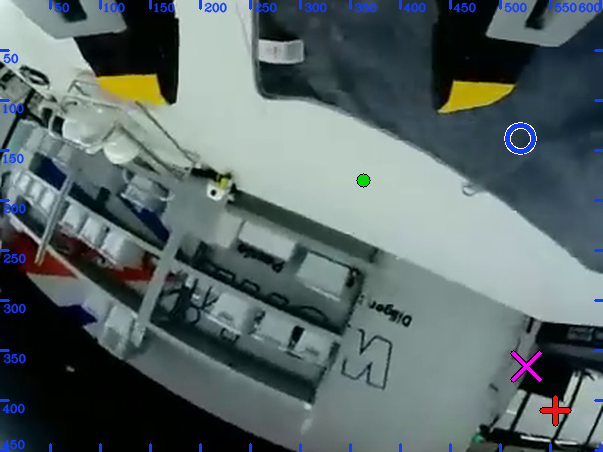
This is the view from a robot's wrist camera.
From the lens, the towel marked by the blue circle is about 26.8 cm away.
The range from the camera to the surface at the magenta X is 202.1 cm.
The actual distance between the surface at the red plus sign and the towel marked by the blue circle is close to 502.5 cm.
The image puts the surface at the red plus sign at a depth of 273.4 cm.
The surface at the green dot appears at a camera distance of 61.2 cm.
